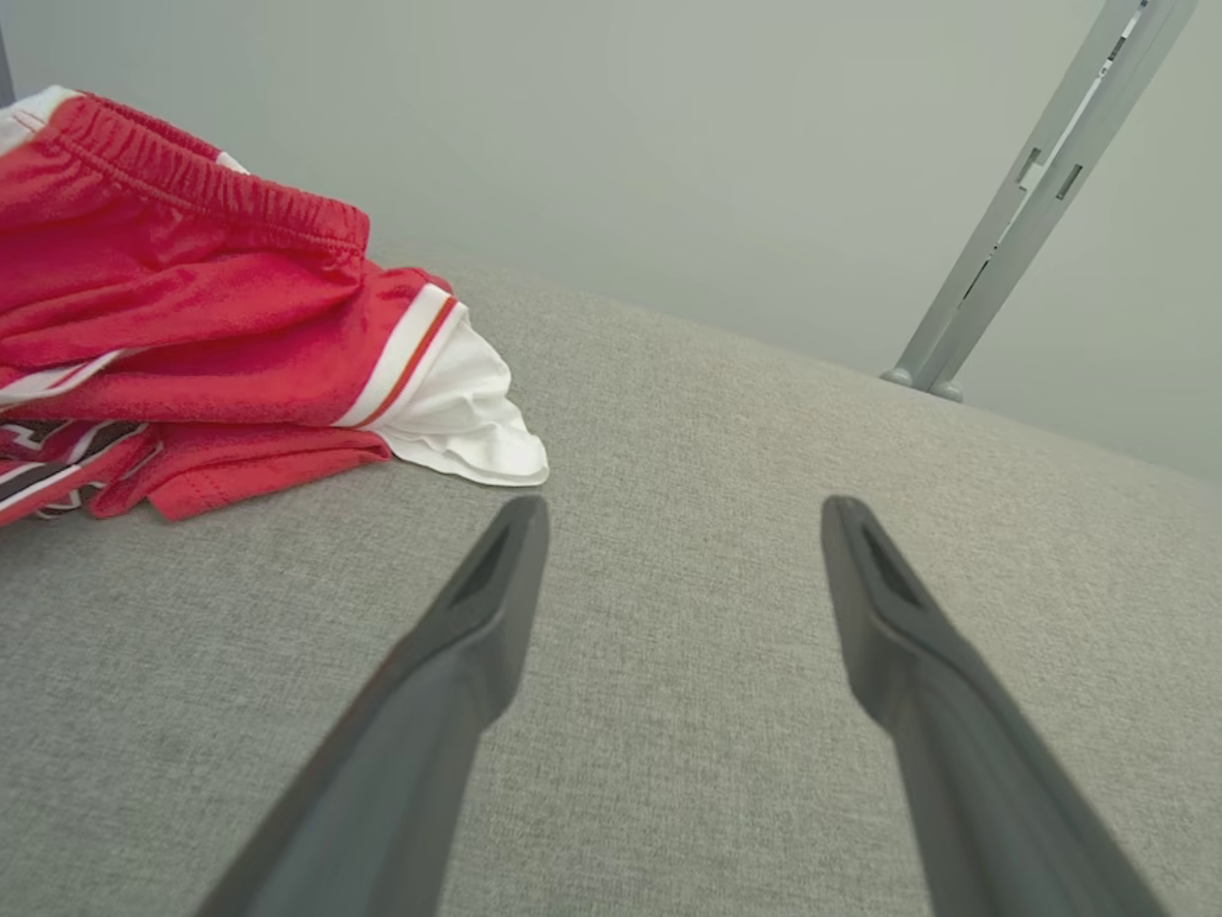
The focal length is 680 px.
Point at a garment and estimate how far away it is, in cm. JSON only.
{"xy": [94, 350], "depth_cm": 19.7}
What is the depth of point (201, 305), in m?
0.215
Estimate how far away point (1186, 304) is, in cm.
74.0
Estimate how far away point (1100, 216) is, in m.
0.690
